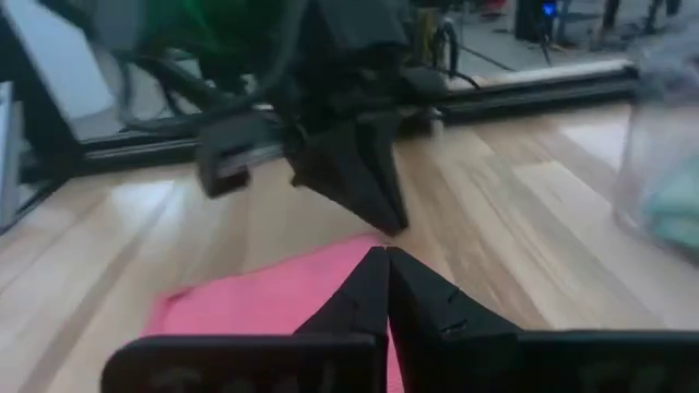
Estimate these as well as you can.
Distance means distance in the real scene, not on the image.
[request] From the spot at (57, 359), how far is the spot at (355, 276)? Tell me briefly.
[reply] The distance is about 20.3 centimetres.
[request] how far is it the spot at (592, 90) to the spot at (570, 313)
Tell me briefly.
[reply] 32.7 centimetres or so.
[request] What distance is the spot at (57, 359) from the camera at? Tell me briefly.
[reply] I'd say 18.9 centimetres.
